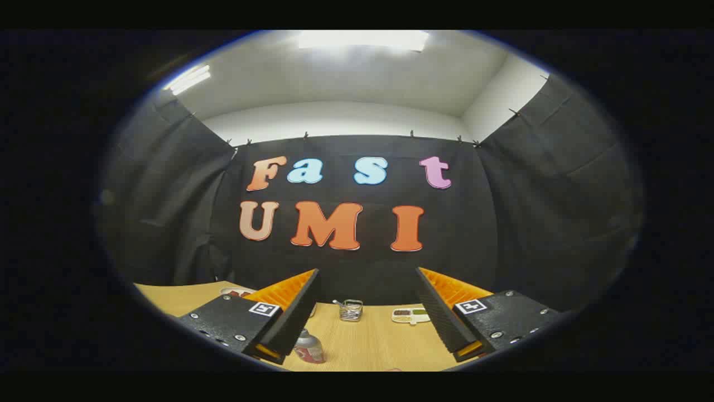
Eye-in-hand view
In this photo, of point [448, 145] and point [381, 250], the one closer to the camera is point [381, 250].
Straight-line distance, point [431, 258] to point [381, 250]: 30.5 cm.
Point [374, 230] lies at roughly 103.4 cm from the camera.
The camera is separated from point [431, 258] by 97.9 cm.
